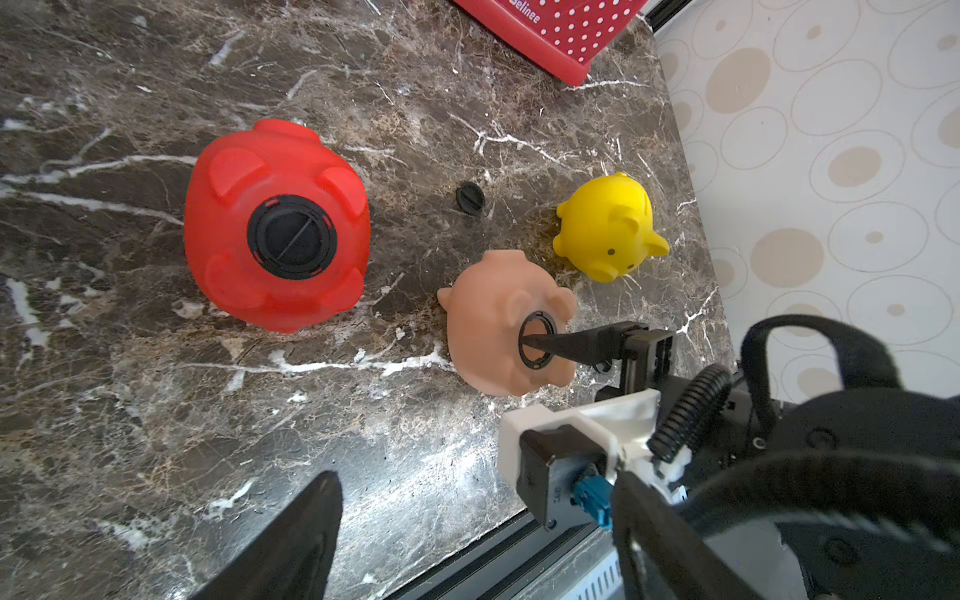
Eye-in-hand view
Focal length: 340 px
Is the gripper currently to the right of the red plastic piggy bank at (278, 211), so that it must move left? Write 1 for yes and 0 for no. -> 1
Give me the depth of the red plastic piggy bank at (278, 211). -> 182 mm
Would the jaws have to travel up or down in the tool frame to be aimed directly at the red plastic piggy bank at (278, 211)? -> up
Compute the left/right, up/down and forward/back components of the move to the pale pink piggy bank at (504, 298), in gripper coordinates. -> 22 mm right, 26 mm down and 164 mm forward
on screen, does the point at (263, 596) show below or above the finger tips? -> below
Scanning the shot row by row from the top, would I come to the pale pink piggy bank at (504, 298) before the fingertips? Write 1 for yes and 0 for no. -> 1
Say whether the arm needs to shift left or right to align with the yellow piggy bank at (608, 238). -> right
